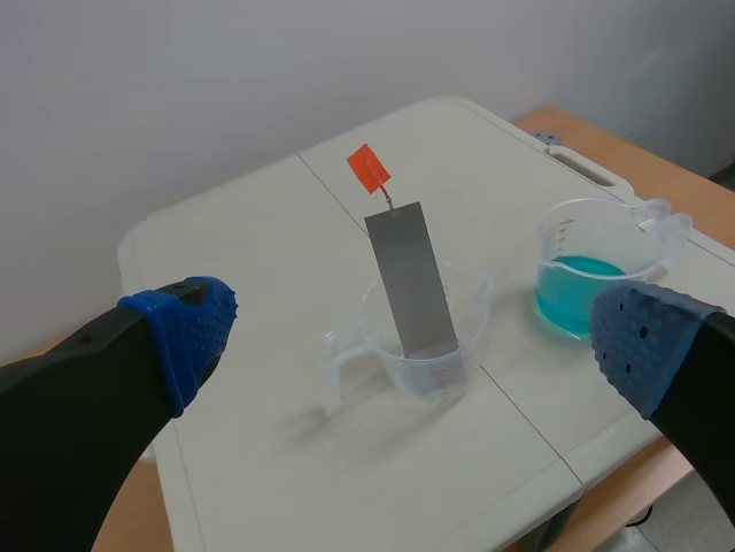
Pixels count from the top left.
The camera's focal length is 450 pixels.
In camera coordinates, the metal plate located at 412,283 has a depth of 355 mm.
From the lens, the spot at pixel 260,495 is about 341 mm away.
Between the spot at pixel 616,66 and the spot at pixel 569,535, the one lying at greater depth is the spot at pixel 616,66.
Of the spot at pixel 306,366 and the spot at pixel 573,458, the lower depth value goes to the spot at pixel 573,458.
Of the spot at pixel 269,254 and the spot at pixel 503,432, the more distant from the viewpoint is the spot at pixel 269,254.
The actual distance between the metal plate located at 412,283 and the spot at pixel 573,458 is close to 173 mm.
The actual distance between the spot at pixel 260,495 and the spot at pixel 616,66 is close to 1173 mm.
